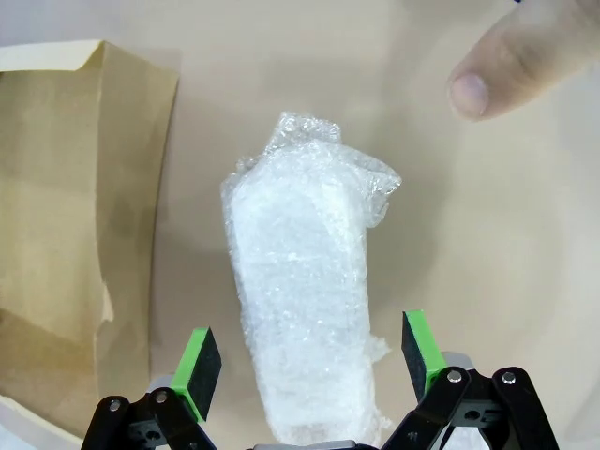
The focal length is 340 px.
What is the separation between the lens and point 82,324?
23.2cm

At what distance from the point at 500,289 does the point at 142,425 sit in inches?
9.49

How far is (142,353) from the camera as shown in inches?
8.95

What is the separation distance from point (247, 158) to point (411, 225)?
111 mm

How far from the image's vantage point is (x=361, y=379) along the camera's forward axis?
0.150 meters

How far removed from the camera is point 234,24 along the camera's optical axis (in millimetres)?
181

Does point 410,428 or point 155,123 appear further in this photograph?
point 155,123

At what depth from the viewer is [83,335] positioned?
0.768 ft

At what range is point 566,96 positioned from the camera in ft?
0.604

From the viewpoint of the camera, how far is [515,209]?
0.208 metres

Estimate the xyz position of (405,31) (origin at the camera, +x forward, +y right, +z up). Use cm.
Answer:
(18.0, 6.4, 12.4)

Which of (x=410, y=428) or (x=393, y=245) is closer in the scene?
(x=410, y=428)

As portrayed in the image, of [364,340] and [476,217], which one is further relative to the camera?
[476,217]

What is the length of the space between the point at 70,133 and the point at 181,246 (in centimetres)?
11.6

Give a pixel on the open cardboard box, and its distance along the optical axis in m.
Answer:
(65, 234), 0.212 m

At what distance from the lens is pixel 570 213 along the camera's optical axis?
0.679 ft

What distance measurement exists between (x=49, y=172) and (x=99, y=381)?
0.503ft

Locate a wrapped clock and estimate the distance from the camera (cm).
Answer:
[301, 301], 13.7 cm

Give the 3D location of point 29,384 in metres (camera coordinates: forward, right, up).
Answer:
(0.179, -0.209, -0.118)
